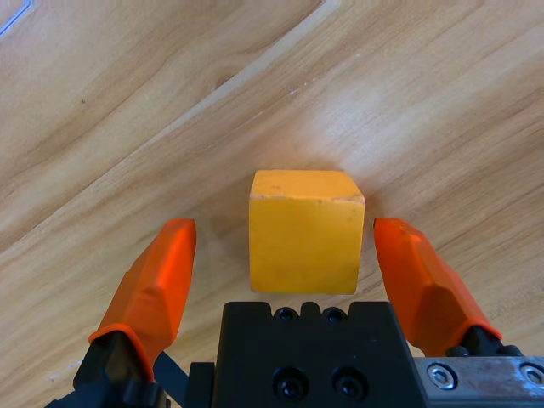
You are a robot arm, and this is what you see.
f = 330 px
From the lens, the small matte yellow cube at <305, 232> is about 5in away.
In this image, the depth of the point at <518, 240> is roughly 6in.
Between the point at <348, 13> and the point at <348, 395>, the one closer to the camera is the point at <348, 395>.
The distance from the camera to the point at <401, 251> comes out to 5in.
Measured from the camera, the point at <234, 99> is 6in away.
